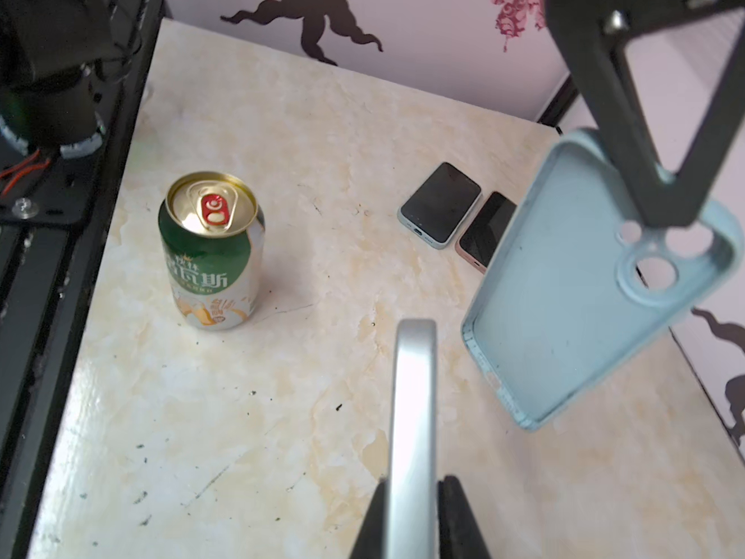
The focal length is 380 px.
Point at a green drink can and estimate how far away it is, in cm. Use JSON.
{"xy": [210, 219], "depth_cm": 24.5}
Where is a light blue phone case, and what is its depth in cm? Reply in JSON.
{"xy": [562, 312], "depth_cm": 18.4}
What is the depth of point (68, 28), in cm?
27.0
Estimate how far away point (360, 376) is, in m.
0.349
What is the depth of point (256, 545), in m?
0.258
